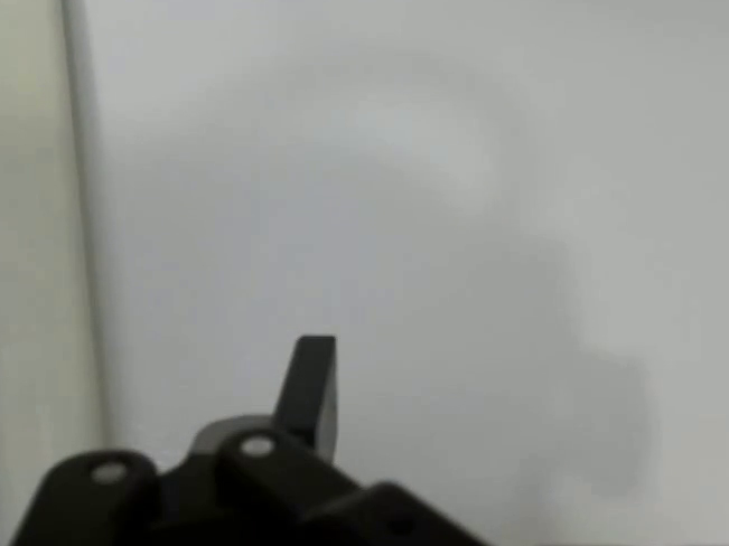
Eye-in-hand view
camera proximity pixel (25, 278) vs pixel (309, 34) ... Pixel (25, 278).
further back: pixel (152, 81) or pixel (595, 5) ... Pixel (595, 5).
estimated depth of pixel (355, 355) ... 29.9 cm.
pixel (152, 46) camera distance ... 35.0 cm.
pixel (707, 216) distance from lens ... 36.1 cm.
